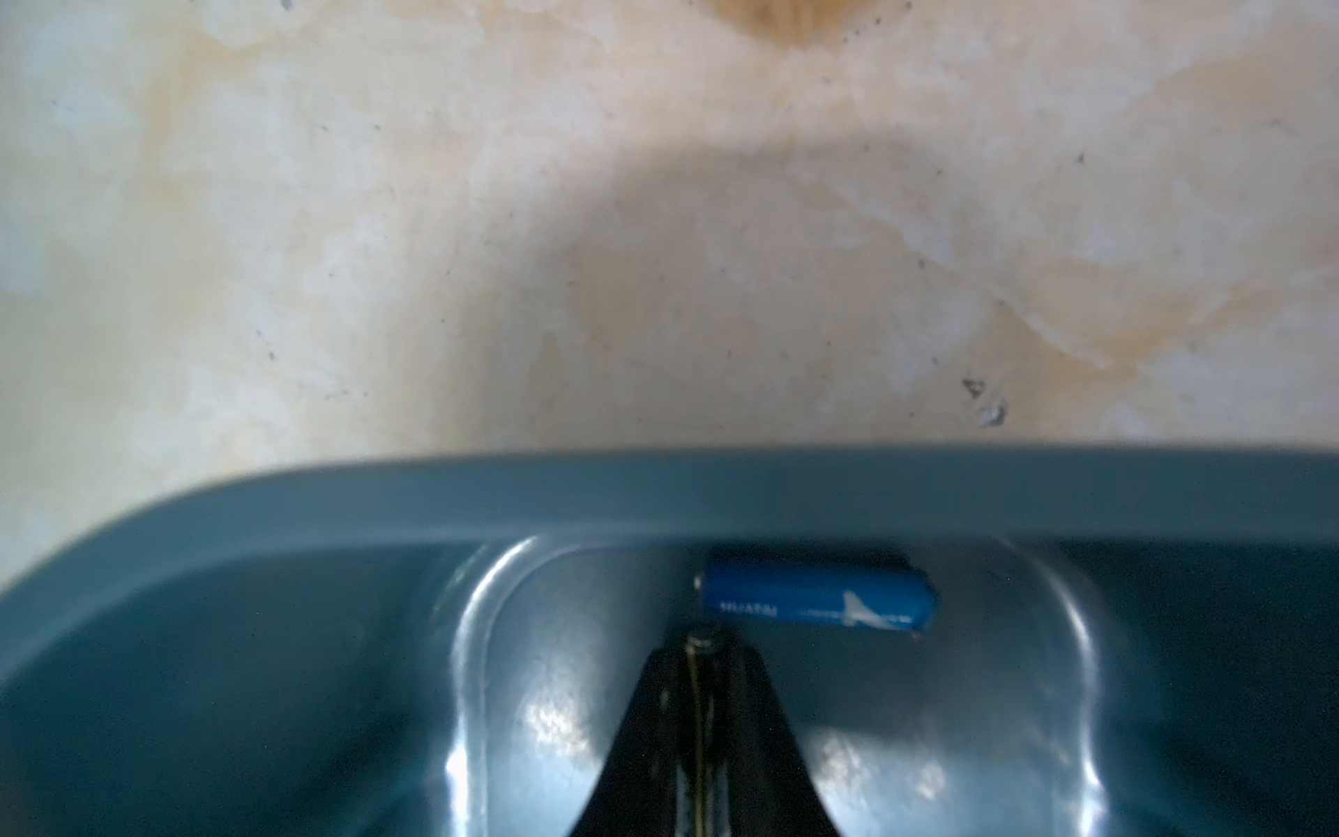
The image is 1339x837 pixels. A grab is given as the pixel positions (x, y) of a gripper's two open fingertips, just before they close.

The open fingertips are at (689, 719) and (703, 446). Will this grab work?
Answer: No

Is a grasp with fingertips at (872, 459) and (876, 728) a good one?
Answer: Yes

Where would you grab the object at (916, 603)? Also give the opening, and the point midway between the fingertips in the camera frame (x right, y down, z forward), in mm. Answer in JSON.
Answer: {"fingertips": [[862, 733], [877, 456]], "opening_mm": 48, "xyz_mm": [35, 32, 87]}

